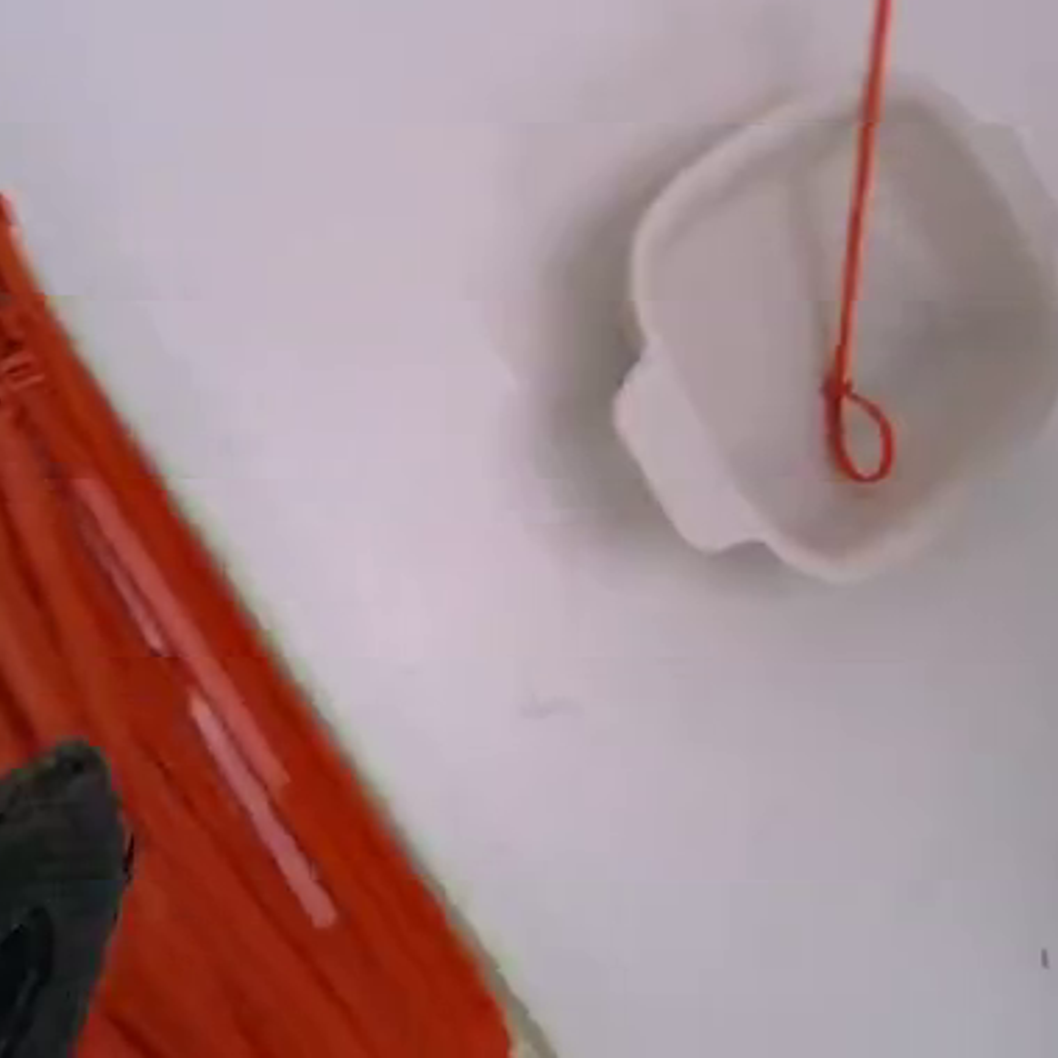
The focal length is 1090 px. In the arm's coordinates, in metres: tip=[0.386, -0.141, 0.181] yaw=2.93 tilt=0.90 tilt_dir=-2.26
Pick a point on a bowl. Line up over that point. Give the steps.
Bowl: at (959, 293)
Spot straight below the gripper: (231, 769)
Gap right in the picture: about 0.268 m
Gap up in the picture: about 0.183 m
Picture right, in the arm's axes = (cos(yaw), sin(yaw)) = (cos(2.93), sin(2.93)) = (-0.978, 0.210)
Picture up, in the arm's axes = (-sin(yaw), cos(yaw)) = (-0.210, -0.978)
Move = gap right * picture right + gap up * picture up = 0.268 * (-0.978, 0.210) + 0.183 * (-0.210, -0.978) = (-0.301, -0.123) m
New position = tip + move = (0.386, -0.141) + (-0.301, -0.123) = (0.085, -0.264) m
Length of the move = sqrt((-0.301)^2 + (-0.123)^2) = 0.325 m
Lined up before the move (within 0.02 m)? 0.325 >= 0.02, so no
